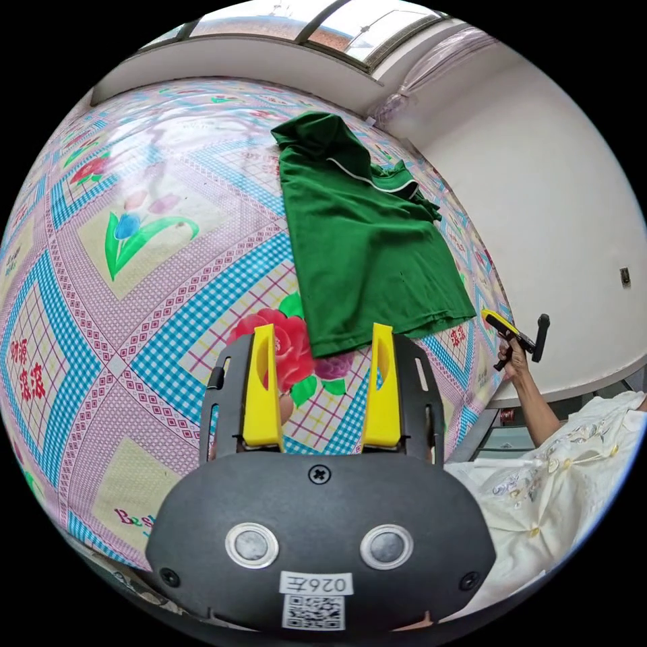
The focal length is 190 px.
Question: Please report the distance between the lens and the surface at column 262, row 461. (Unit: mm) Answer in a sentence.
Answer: The estimated depth of the surface at column 262, row 461 from the camera is 48 mm.

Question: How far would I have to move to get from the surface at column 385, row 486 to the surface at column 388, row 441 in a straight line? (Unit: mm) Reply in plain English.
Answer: Straight-line distance, the surface at column 385, row 486 to the surface at column 388, row 441: 21 mm.

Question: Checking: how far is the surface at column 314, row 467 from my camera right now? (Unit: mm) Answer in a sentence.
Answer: Relative to the camera, the surface at column 314, row 467 sits at a depth of 48 mm.

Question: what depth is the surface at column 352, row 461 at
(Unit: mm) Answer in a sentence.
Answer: Looking through the camera, the surface at column 352, row 461 is about 49 mm away.

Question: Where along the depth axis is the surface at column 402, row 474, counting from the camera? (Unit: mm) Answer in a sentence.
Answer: From the lens, the surface at column 402, row 474 is about 45 mm away.

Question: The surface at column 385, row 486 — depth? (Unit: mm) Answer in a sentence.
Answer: The surface at column 385, row 486 sits 42 mm from the camera.

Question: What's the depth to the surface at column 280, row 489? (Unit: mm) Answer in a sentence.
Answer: The surface at column 280, row 489 sits 41 mm from the camera.

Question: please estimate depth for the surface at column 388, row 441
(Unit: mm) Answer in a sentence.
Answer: The camera's distance to the surface at column 388, row 441 comes out to 61 mm.

